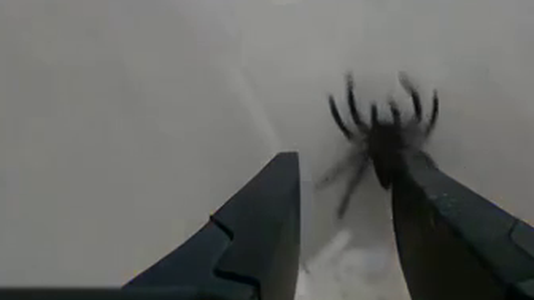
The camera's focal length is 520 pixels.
In gripper coordinates, how is the black spider near (379,137) offset from the fingertips?
right by 0.6 centimetres, up by 0.5 centimetres, forward by 1.4 centimetres
